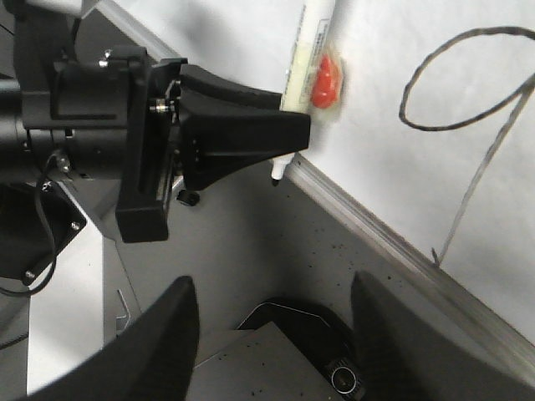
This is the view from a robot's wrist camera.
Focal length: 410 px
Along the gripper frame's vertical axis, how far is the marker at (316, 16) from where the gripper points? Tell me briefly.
You'd move 8.1 cm up.
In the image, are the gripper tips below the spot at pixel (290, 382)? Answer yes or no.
No.
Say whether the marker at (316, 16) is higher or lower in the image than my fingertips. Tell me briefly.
In the image, the marker at (316, 16) appears higher than the fingertips.
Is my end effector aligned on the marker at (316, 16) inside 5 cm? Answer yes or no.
no
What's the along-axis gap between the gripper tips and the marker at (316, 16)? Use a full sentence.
Measured along the approach axis, the fingertips are short of the marker at (316, 16) by 12.5 cm.
